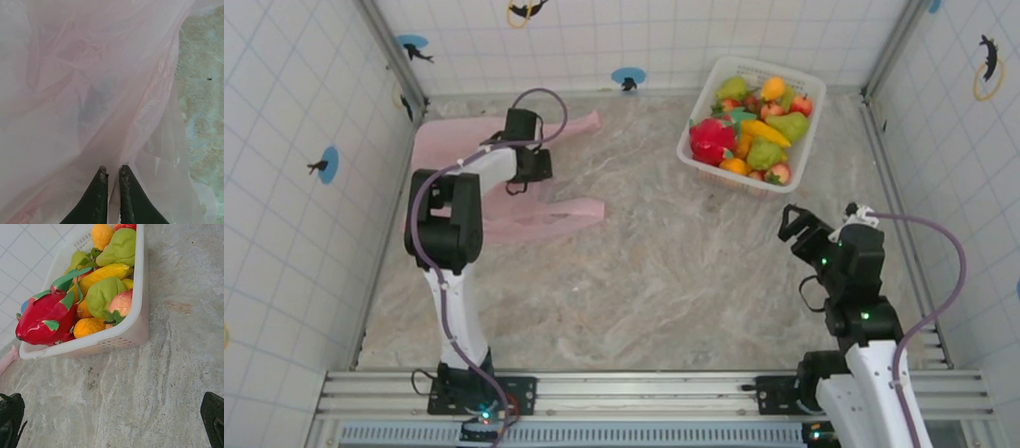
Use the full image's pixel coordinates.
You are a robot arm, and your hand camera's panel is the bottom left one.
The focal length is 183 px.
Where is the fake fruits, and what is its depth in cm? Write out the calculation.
Position in the image: (102, 294)
Edges: (90, 312), (116, 277)
Size in pixels = √((116 − 90)² + (312 − 277)²) = 44 px
True size ≈ 7.4 cm
Distance from the camera = focal length × true size / size in pixels = 183 × 7.4 / 44 = 30.8 cm
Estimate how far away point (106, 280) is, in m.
0.297
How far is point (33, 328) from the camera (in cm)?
30.3
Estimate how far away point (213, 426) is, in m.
0.084
